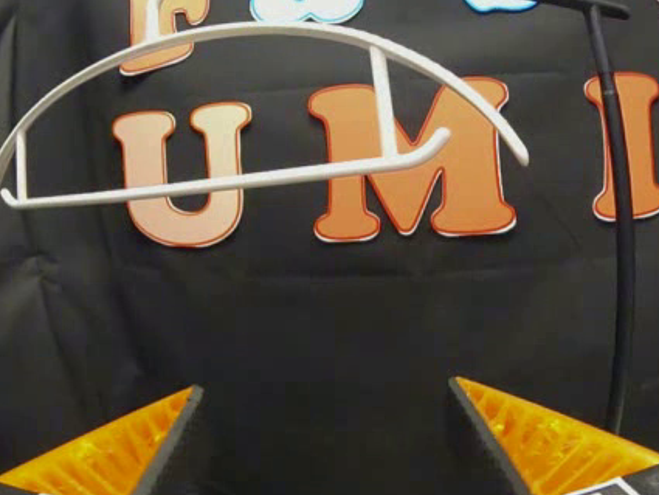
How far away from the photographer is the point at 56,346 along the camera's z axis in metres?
1.047

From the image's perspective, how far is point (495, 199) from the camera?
2.823 ft

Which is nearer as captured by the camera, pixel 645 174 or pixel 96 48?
pixel 645 174

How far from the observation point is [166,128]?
103.3 centimetres

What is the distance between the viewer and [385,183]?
0.903 metres

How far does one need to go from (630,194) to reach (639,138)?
0.542 m

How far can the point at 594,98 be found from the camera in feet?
2.724

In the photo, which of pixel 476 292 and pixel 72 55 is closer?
pixel 476 292

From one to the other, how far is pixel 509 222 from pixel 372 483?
660 millimetres

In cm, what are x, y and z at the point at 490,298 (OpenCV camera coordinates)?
(29.2, 11.4, 87.5)

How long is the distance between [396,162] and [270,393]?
33.29 inches

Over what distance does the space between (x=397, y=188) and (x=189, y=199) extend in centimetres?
42.2

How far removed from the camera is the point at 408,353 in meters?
0.912

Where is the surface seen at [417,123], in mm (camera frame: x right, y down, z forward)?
(169, -261, 900)

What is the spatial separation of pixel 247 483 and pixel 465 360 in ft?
1.868

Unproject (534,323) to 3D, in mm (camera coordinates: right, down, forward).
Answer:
(375, 172, 862)

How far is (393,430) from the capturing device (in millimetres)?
927

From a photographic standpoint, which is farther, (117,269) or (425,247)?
(117,269)

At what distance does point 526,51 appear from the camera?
2.822ft

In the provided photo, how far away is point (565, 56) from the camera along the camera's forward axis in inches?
33.17

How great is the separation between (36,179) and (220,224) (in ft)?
1.697
